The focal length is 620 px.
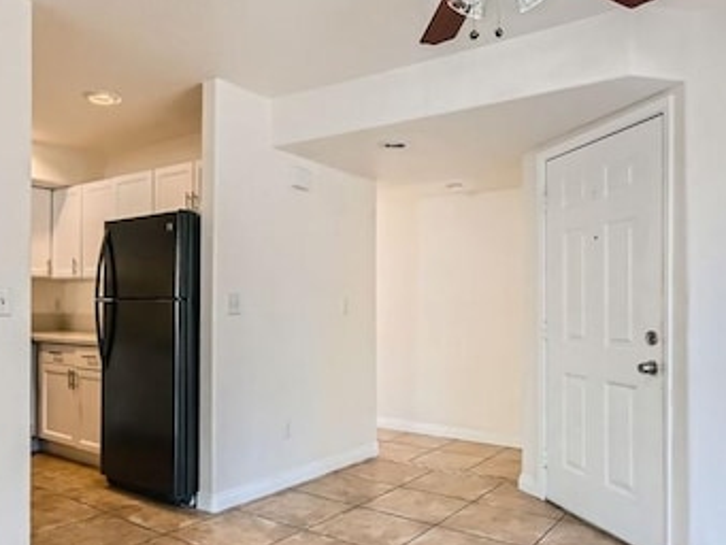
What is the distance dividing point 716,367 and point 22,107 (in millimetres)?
3051

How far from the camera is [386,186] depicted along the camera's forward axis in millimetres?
5187

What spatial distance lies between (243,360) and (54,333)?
7.48 feet

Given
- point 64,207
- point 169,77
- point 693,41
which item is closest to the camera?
point 693,41

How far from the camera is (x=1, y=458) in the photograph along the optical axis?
232 cm

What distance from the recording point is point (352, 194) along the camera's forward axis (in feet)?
14.9

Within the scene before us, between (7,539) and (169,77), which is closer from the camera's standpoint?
(7,539)

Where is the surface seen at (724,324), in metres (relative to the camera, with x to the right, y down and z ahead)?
(1.47, 0.22, 2.68)

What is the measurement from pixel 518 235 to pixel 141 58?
10.4 feet

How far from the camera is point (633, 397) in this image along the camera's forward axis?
3119 mm

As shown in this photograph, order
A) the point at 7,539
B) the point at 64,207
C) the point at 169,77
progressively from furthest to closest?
the point at 64,207 → the point at 169,77 → the point at 7,539

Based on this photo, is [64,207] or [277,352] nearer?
[277,352]

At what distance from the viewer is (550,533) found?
3.20 m

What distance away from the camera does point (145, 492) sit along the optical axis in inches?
139

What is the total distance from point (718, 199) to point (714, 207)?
0.04 m

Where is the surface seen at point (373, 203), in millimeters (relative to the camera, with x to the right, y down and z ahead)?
(60, -524, 4815)

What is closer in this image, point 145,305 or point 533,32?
point 533,32

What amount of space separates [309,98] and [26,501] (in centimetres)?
255

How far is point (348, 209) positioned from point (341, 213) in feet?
0.29

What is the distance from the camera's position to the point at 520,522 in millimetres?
3334

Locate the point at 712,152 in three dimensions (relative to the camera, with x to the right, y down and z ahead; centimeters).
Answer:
(143, -49, 274)

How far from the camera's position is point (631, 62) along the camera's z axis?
9.02ft

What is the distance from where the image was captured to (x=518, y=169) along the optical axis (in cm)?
452
